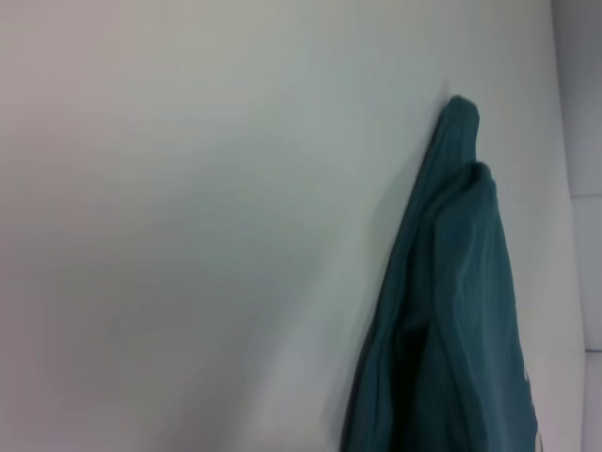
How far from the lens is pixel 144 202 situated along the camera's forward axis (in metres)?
0.118

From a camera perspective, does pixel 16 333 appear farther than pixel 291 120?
No

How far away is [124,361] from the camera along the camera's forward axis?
112 mm

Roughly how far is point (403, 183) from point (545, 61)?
22.87 inches

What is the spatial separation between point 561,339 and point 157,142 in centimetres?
79.3

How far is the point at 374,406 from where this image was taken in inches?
8.21

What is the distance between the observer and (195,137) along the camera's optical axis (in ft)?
0.435

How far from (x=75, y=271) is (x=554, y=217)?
774mm

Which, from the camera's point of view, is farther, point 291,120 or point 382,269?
point 382,269

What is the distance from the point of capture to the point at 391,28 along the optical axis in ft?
0.833

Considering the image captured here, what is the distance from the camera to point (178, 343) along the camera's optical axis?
12.5 cm

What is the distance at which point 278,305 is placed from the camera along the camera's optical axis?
0.532ft

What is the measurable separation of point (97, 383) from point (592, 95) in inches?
36.63

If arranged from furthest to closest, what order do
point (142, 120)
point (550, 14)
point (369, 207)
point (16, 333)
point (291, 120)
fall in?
point (550, 14) → point (369, 207) → point (291, 120) → point (142, 120) → point (16, 333)

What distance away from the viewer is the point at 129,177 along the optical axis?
0.376 feet

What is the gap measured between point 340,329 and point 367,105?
0.088 meters

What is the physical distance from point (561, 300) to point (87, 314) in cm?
81.7

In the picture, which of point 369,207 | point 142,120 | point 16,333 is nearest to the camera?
point 16,333

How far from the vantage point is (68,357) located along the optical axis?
3.96 inches

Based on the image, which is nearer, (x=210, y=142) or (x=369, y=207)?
(x=210, y=142)

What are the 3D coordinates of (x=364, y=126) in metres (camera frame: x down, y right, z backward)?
(-0.040, 0.027, -0.222)

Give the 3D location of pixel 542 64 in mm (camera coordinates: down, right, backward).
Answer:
(-205, 306, -716)

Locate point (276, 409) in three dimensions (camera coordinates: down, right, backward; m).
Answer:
(0.050, -0.005, -0.159)
